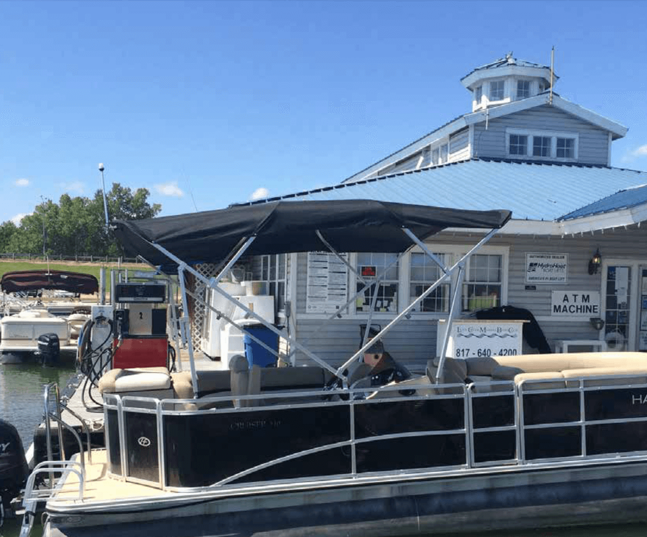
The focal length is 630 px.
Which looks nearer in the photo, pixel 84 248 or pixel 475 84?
pixel 475 84

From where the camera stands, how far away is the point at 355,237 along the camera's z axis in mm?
6176

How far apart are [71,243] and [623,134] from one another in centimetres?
6942

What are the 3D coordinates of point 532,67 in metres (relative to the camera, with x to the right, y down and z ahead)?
(5.50, -5.30, 16.48)

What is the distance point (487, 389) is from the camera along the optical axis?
16.8 ft

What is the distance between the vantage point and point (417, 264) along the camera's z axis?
10.4 meters

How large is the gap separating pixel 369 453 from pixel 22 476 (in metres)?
2.71

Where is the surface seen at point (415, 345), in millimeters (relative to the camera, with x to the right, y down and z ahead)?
(1520, 1270, 10352)

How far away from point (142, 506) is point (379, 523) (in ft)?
5.65

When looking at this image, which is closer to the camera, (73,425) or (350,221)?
(350,221)

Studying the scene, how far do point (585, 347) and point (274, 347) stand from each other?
5.35 meters

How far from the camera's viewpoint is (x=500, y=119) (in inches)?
558

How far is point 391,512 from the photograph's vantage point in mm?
4703

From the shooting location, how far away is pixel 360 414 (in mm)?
4746

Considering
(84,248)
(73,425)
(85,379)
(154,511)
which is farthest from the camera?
(84,248)

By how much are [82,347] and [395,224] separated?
5010 mm

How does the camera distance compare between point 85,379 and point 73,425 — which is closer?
point 73,425

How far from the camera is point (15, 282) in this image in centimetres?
2027

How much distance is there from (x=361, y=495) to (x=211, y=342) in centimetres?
864

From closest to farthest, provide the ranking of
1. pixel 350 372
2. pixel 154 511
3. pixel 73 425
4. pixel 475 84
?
pixel 154 511 → pixel 350 372 → pixel 73 425 → pixel 475 84

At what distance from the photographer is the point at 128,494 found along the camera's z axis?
444cm

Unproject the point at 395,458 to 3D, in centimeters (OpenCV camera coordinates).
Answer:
(55, 146, 481)

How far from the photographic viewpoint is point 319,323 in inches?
394
